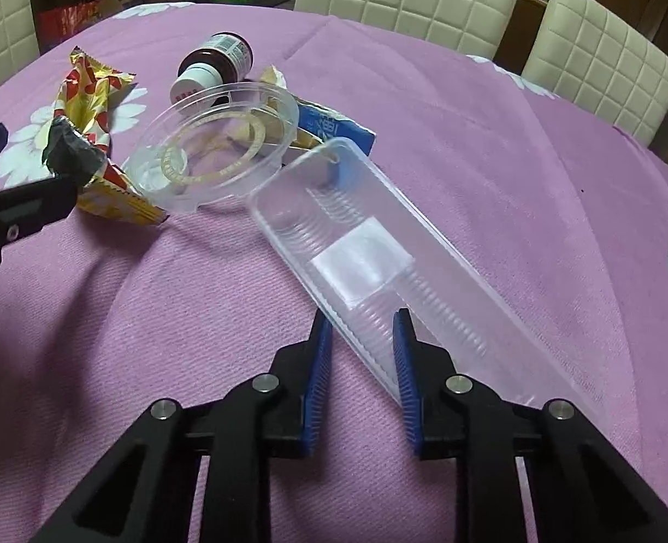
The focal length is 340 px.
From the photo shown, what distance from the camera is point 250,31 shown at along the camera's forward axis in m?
0.305

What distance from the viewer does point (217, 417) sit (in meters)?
0.074

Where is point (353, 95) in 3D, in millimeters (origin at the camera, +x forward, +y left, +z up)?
(240, -13, 138)

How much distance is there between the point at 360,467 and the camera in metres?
0.104

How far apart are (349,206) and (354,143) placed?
3.6 centimetres

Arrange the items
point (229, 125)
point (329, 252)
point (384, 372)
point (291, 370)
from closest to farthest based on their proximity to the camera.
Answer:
point (291, 370)
point (384, 372)
point (329, 252)
point (229, 125)

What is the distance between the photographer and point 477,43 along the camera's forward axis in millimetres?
469

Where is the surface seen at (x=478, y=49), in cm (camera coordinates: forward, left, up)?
(47.6, -25.7, 40.0)

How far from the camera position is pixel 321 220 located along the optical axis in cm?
16.0

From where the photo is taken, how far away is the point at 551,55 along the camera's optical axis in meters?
0.446

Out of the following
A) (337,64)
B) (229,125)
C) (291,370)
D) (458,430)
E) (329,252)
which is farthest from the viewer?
(337,64)

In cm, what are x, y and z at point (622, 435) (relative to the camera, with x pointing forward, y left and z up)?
(11.1, -14.6, -9.1)

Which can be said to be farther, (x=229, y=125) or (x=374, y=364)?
(x=229, y=125)

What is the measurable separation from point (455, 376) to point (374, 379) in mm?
46

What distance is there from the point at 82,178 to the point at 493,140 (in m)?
0.277

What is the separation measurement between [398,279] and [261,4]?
334.6 centimetres

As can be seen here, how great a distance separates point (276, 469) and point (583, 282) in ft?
0.629

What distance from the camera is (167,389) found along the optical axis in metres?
0.109

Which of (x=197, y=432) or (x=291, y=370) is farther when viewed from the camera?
(x=291, y=370)

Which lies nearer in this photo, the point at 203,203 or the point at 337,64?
the point at 203,203

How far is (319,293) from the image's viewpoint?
0.456 feet

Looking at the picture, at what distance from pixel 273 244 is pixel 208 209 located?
0.132 feet

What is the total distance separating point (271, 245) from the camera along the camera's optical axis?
15.0 centimetres
